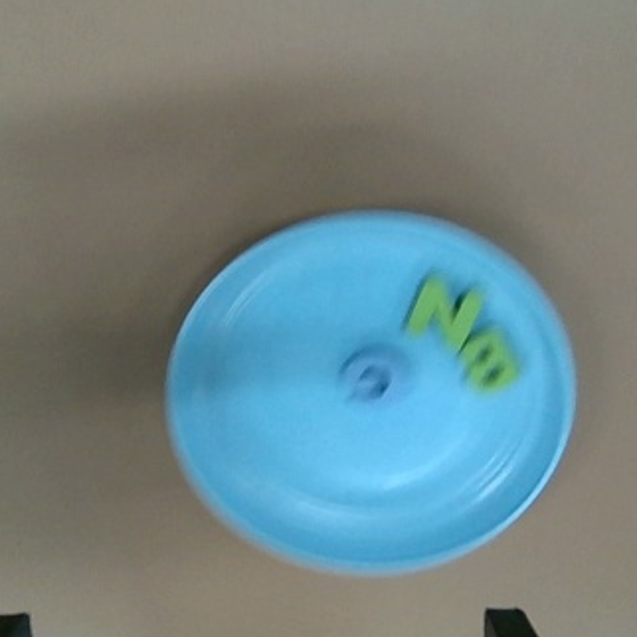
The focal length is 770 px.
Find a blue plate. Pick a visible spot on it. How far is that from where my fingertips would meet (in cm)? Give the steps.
Where the fingertips would meet: at (258, 624), depth ≈ 16.4 cm
Blue plate: at (372, 386), depth ≈ 39.0 cm
Ahead = object depth − fingertip depth = 39.0 − 16.4 = 22.6 cm
Right of the fingertips ≈ 4.3 cm
Down from the fingertips ≈ -3.9 cm
Straight-line distance = √(ahead² + right² + down²) = √(22.6² + 4.3² + (-3.9)²) = 23.3 cm
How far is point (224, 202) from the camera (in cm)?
36.3
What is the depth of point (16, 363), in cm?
40.7
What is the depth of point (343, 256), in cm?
36.3
